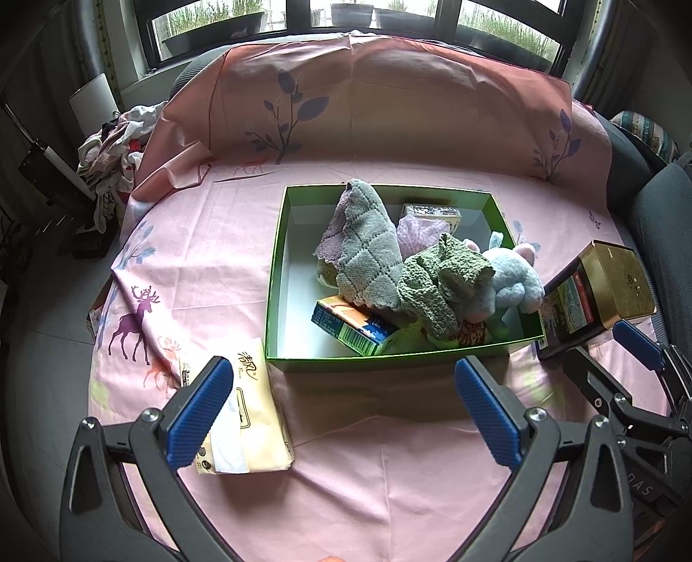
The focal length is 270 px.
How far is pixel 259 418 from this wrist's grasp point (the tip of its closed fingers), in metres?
0.128

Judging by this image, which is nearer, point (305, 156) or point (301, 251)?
point (301, 251)

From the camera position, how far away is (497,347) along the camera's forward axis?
21.9 centimetres

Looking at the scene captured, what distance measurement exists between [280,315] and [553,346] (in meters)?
0.327

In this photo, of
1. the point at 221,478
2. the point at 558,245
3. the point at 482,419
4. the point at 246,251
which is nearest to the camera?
the point at 482,419

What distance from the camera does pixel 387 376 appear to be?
0.266m

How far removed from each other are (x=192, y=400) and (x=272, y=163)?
44.2 centimetres

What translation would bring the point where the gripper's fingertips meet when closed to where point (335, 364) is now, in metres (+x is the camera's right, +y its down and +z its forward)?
(-0.009, 0.035, 0.089)

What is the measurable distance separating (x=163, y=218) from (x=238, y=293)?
0.219 meters

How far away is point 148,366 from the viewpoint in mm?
249

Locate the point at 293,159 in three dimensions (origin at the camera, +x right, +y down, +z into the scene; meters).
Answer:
(-0.097, -0.224, 0.438)

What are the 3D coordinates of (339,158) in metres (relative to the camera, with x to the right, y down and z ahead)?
(-0.013, -0.224, 0.441)

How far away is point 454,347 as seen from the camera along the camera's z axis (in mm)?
228

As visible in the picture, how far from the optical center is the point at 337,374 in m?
0.267

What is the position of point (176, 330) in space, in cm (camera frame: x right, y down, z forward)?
(-20.9, 5.9, 27.3)

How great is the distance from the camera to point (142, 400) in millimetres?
226

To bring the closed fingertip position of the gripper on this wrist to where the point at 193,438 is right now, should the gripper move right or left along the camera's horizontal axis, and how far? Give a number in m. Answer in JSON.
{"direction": "left", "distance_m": 0.053}

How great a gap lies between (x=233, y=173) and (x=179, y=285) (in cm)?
22.8

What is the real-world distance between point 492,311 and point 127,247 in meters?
0.531

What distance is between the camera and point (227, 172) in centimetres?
41.3

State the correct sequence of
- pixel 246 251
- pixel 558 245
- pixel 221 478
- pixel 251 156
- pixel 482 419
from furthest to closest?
pixel 251 156 → pixel 558 245 → pixel 246 251 → pixel 221 478 → pixel 482 419

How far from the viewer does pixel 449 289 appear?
21.5 cm

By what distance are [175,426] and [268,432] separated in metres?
0.154

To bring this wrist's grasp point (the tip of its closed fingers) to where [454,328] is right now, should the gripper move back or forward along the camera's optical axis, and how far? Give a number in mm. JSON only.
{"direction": "forward", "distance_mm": 83}

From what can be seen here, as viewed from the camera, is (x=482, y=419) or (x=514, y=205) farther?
(x=514, y=205)

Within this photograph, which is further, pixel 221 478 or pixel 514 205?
pixel 514 205

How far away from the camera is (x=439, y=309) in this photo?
0.712 feet
